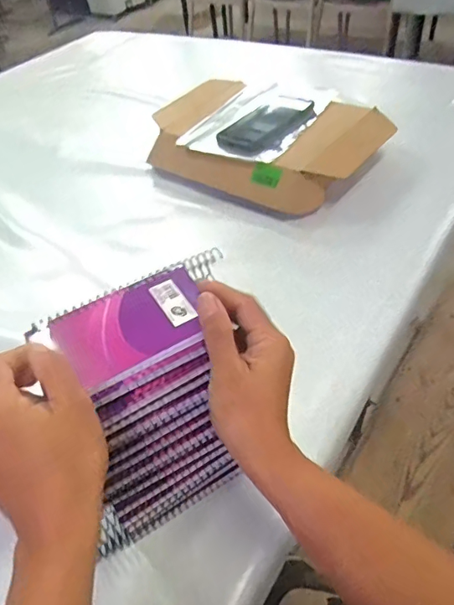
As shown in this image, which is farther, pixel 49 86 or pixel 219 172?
pixel 49 86

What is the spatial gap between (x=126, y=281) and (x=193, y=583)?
15.72 inches

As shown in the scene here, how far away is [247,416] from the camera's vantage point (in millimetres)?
297

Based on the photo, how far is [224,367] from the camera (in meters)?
0.30

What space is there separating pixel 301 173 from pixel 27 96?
2.365 feet

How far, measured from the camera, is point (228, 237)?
2.222 feet

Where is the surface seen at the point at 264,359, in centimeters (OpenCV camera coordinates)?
(2.5, 3.7, 30.9)

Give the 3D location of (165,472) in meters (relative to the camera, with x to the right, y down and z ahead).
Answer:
(-0.048, 0.133, 0.367)

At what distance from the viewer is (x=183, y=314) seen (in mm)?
335

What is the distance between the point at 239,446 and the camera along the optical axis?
301 millimetres

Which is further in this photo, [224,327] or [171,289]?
[171,289]

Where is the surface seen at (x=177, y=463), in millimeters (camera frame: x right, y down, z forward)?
(-39, 127, 369)

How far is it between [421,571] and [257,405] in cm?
13.5

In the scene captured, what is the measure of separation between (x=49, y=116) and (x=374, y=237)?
77.2 cm

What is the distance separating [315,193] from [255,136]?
0.487ft

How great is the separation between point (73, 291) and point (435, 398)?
91.2 centimetres

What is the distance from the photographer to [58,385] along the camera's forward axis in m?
0.28

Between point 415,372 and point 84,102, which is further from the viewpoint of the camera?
point 415,372

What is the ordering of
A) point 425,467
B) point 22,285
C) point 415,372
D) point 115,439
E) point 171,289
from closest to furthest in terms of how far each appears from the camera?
point 115,439
point 171,289
point 22,285
point 425,467
point 415,372

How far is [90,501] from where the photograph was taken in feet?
0.86

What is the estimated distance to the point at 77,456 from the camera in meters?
0.26

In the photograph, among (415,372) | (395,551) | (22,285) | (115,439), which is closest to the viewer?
(395,551)

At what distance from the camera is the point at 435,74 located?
39.24 inches
